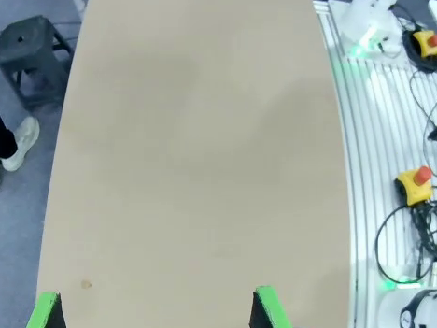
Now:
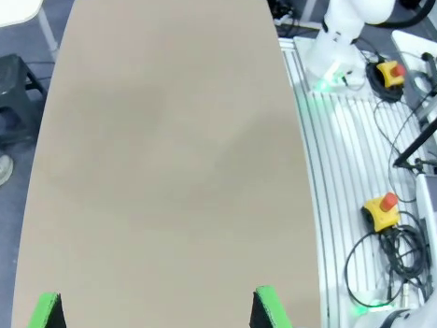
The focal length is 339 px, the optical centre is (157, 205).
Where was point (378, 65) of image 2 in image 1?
[415, 34]
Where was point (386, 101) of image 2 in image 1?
[422, 71]
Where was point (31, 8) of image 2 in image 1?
out of view
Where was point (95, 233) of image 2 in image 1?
[123, 196]
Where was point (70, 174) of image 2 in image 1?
[98, 135]
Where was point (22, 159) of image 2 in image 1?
[50, 120]
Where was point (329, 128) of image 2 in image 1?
[364, 95]
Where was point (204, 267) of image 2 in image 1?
[234, 234]
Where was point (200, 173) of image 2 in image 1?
[232, 136]
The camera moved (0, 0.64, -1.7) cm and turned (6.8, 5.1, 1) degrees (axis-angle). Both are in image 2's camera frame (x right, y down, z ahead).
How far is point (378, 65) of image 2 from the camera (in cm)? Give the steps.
Same point in image 1: (415, 34)
Lens distortion: too large to triangulate
Estimated depth ≈ 89.9 cm
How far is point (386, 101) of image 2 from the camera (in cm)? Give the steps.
Same point in image 1: (422, 71)
Lens distortion: too large to triangulate
Estimated depth ≈ 90.7 cm
